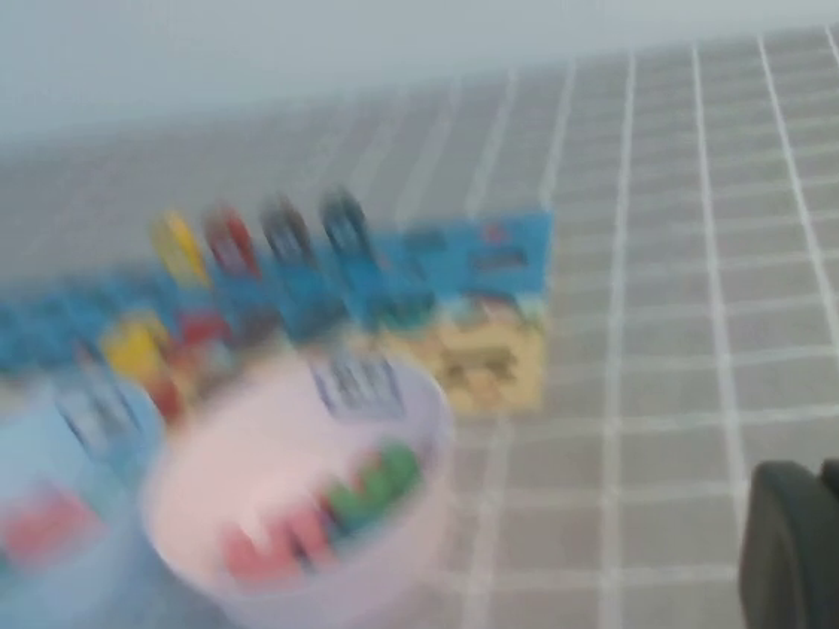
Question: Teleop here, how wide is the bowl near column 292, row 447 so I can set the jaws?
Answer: For the bowl near column 292, row 447, the width is 11.6 centimetres.

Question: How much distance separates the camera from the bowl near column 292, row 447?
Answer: The bowl near column 292, row 447 has a depth from the camera of 39.7 centimetres.

